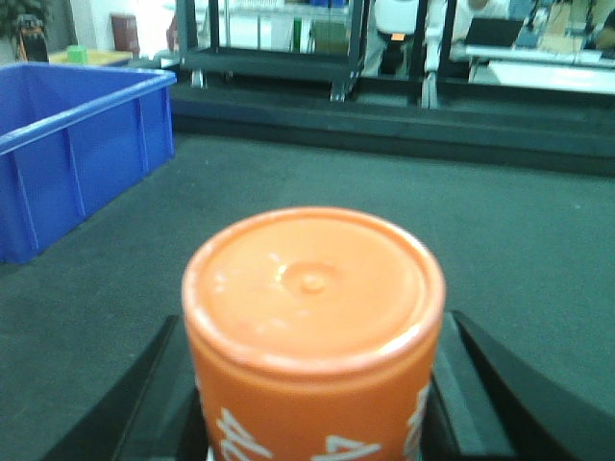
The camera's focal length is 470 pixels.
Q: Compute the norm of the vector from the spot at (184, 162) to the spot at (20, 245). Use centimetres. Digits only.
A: 39.3
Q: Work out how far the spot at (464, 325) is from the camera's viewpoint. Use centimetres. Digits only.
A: 10.2
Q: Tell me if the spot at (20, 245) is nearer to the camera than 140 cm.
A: yep
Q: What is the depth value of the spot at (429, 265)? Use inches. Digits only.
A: 3.4
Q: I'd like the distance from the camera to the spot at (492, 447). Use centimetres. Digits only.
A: 7.3
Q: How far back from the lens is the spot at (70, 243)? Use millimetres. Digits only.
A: 680
